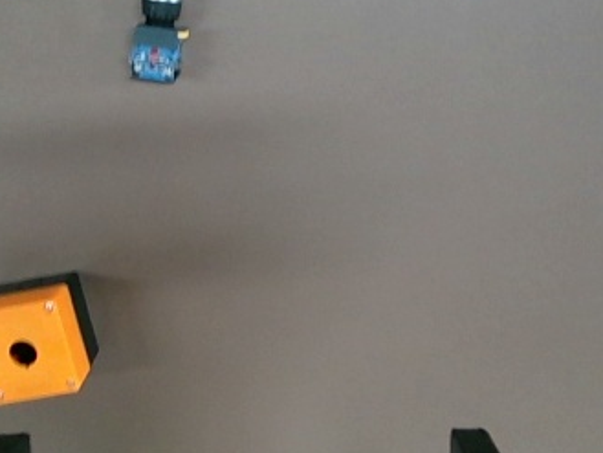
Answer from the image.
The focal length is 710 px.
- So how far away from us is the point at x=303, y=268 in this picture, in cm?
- The point at x=303, y=268 sits about 59.6 cm away.
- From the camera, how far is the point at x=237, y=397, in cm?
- Roughly 63.1 cm from the viewpoint.
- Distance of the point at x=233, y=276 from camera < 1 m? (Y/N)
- Y
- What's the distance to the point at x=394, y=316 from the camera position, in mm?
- 611 mm or so.
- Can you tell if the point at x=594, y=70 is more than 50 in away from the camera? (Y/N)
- N
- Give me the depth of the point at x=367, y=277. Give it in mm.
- 600 mm or so.
